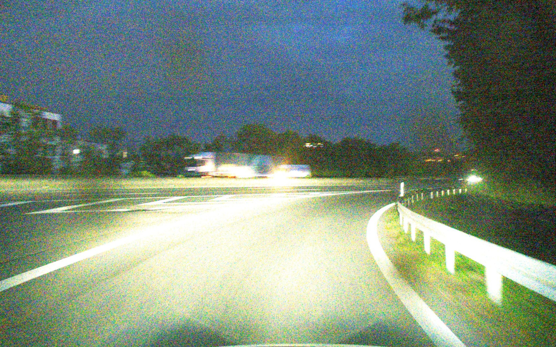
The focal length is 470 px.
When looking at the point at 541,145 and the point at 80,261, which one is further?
the point at 541,145

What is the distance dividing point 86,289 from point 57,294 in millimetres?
318

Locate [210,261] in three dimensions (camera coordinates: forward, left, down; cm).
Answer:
(770, 119, 143)

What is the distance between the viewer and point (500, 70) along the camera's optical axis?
12.0 metres

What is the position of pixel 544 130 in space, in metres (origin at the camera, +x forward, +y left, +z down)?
(10.86, -6.09, -0.90)

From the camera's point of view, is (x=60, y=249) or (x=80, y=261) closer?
(x=80, y=261)

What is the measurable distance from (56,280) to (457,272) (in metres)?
5.92

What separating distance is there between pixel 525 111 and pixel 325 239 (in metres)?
5.80

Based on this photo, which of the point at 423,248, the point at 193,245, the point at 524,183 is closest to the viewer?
the point at 193,245

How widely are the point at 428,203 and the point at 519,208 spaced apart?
1341cm

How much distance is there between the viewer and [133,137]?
67400mm

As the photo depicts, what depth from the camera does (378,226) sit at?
14669 mm

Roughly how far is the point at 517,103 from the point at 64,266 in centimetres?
1070

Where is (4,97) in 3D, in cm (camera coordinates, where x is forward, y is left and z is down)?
(7827, 4661, -1177)

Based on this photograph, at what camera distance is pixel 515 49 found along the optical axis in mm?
11274

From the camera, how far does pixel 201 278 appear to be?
21.2 ft

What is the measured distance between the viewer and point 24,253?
25.5ft

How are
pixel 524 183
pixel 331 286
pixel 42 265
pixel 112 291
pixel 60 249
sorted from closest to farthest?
pixel 112 291 → pixel 331 286 → pixel 42 265 → pixel 60 249 → pixel 524 183

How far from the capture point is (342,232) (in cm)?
1259

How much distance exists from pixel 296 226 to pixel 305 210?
5.66 m

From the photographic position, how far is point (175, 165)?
71421 mm

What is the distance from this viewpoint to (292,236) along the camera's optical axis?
11.3 meters

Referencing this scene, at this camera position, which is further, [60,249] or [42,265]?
[60,249]
